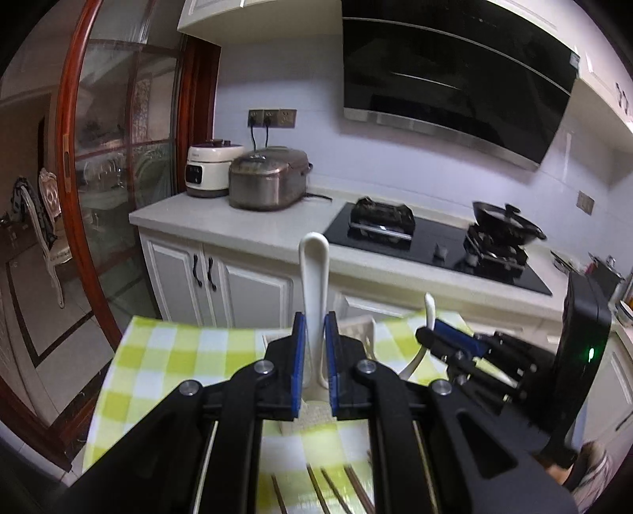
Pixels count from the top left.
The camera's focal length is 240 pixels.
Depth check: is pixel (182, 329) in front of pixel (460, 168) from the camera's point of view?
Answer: Yes.
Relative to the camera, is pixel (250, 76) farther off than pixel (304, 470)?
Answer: Yes.
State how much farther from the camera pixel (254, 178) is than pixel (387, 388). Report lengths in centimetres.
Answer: 70.5
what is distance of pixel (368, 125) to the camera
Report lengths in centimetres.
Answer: 93.4
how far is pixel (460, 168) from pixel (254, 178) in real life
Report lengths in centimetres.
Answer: 86.7
